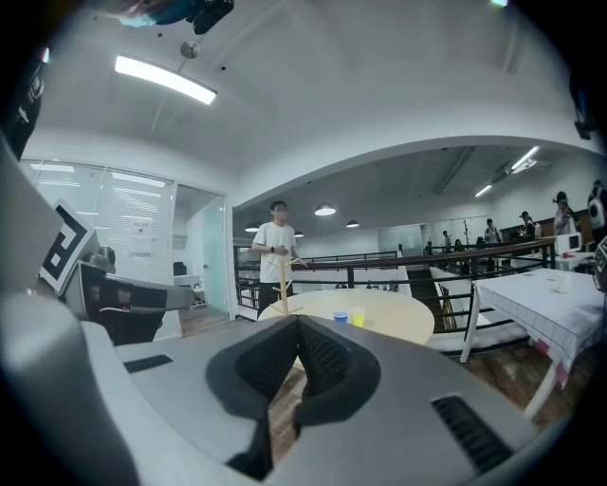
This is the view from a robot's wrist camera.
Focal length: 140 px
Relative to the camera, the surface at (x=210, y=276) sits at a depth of 270.5 centimeters.
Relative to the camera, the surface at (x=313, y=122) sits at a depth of 170.1 centimeters.
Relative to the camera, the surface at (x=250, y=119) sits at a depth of 193.2 centimeters.
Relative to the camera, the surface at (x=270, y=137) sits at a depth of 217.3 centimeters.
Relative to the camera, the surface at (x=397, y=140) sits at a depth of 112.8 centimeters.
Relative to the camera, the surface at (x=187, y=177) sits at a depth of 186.4 centimeters.
